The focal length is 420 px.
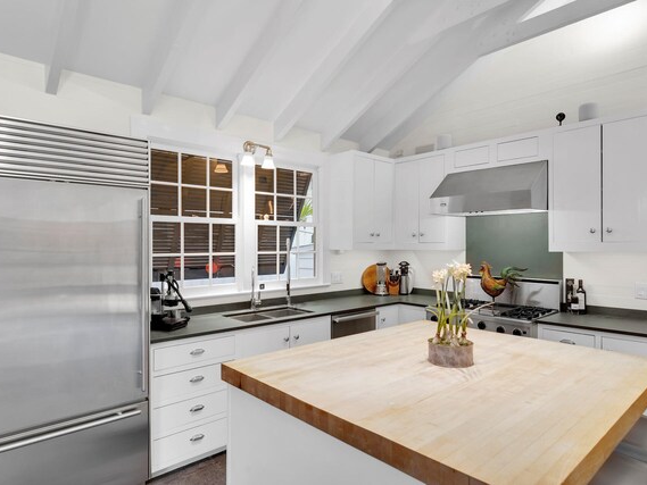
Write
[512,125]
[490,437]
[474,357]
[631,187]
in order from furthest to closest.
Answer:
1. [512,125]
2. [631,187]
3. [474,357]
4. [490,437]

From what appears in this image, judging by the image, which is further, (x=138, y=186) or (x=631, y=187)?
(x=631, y=187)

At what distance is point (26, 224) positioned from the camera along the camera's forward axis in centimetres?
213

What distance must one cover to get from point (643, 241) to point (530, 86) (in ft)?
5.91

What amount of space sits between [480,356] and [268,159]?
230 cm

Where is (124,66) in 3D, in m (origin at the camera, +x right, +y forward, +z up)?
(-1.41, 2.94, 1.25)

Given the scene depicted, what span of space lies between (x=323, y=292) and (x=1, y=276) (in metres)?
2.91

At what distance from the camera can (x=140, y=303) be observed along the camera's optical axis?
2.49m

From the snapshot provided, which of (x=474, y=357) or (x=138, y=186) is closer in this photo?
(x=474, y=357)

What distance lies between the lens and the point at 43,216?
7.13 feet

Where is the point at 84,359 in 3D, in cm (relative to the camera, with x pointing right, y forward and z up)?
(-132, 229, -65)

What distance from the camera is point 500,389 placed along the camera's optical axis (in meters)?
1.53

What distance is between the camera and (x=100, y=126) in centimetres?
296

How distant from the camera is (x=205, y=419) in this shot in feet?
9.52

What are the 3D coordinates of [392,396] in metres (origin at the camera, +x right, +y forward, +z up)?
(0.24, 1.44, -0.53)

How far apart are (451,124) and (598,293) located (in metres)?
2.21

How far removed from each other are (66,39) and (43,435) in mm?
2247

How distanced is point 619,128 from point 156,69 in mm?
3367

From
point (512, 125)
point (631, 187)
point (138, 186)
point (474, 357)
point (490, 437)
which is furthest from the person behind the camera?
point (512, 125)

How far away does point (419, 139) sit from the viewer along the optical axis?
4.92 meters

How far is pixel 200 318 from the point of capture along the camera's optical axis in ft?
10.8

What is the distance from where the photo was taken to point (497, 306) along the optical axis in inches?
155

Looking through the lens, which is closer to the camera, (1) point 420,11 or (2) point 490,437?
(2) point 490,437
